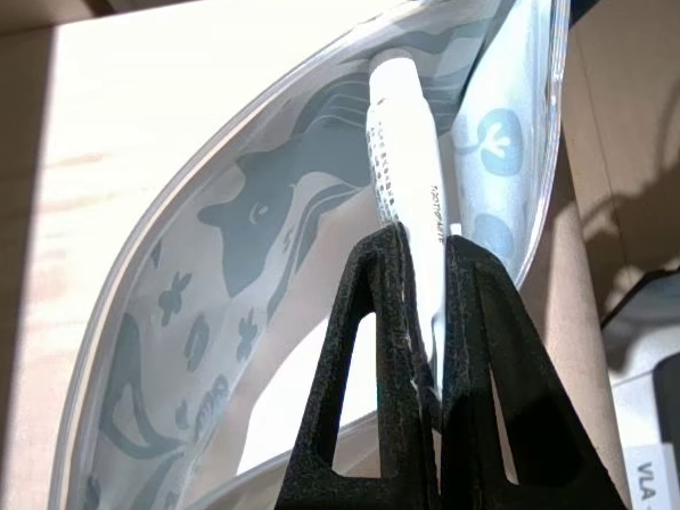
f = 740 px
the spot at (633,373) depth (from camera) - 722 mm
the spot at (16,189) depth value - 308 mm
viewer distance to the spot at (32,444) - 263 mm
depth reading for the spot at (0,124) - 323 mm
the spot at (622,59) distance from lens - 1094 mm
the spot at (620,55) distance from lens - 1096 mm
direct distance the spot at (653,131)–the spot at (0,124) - 941 mm
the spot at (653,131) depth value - 1045 mm
